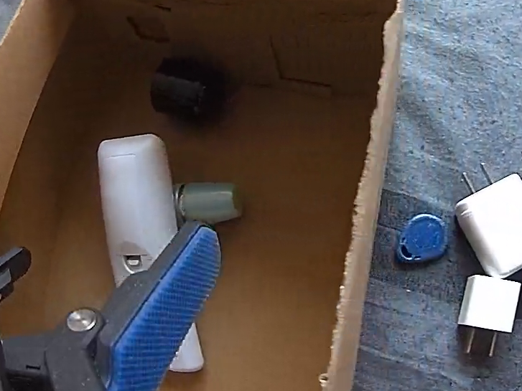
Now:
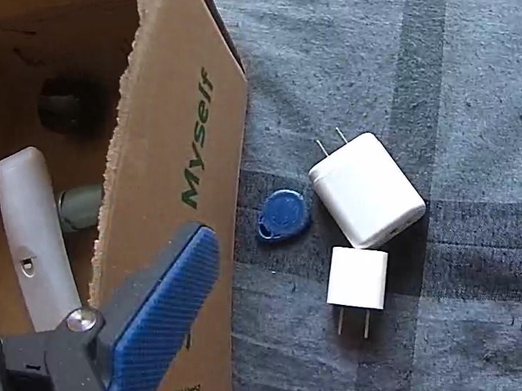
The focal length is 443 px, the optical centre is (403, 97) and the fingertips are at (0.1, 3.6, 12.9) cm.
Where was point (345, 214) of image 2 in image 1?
[489, 247]
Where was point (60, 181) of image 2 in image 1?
[177, 173]
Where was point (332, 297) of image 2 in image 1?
[467, 319]
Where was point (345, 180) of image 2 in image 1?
[491, 216]
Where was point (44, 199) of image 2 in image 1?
[162, 192]
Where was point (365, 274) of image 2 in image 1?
[502, 301]
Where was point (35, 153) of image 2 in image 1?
[156, 142]
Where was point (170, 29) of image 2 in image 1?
[395, 62]
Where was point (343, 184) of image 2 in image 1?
[489, 219]
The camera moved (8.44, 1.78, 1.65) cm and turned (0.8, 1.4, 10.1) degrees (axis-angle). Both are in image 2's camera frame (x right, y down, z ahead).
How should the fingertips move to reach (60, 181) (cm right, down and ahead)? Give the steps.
Same point in image 1: (177, 173)
Lens distortion: too large to triangulate
Depth ≈ 22.9 cm
Right of the camera ≈ -23.2 cm
Down from the camera ≈ 5.7 cm
From the fingertips = (right, down, depth) − fingertips = (-23.2, 5.7, 22.9) − (0.1, 3.6, 12.9) = (-23.3, 2.1, 10.0) cm
Between the fingers? no
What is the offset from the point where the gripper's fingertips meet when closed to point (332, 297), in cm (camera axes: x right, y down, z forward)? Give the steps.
Same point in image 1: (467, 319)
Lens distortion: too large to triangulate
Depth ≈ 19.1 cm
Right of the camera ≈ -3.4 cm
Down from the camera ≈ 9.4 cm
From the fingertips = (right, down, depth) − fingertips = (-3.4, 9.4, 19.1) − (0.1, 3.6, 12.9) = (-3.5, 5.8, 6.2) cm
Between the fingers? no
